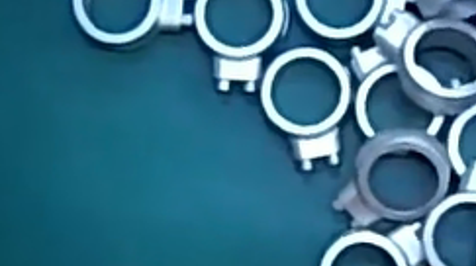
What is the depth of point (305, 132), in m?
0.31
